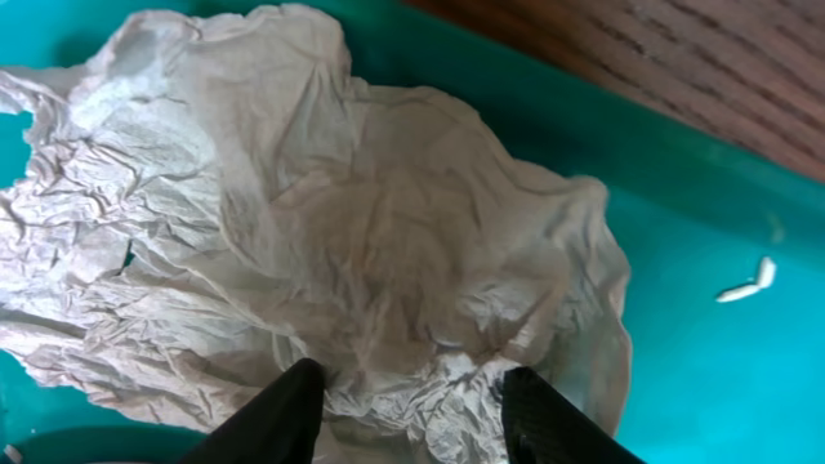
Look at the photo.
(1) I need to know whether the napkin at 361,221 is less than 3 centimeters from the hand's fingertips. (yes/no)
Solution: no
